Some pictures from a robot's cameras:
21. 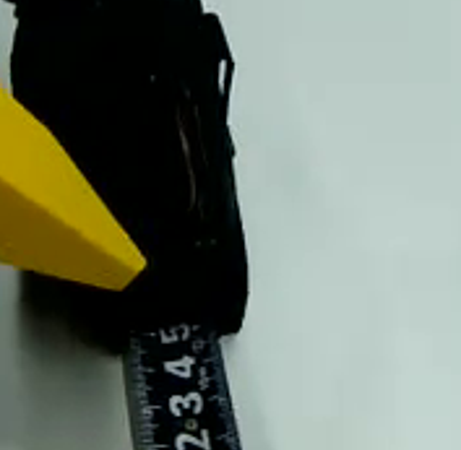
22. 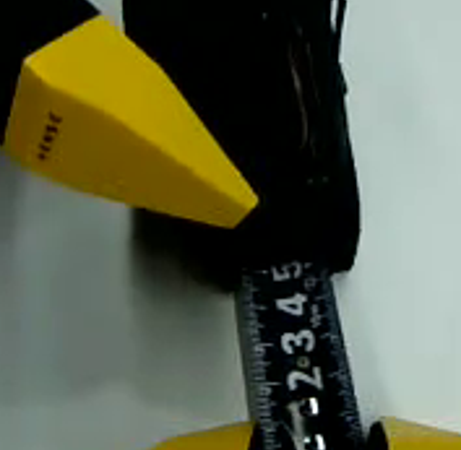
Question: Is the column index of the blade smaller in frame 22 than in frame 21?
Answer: no

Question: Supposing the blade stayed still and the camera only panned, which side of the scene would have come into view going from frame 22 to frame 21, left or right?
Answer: right

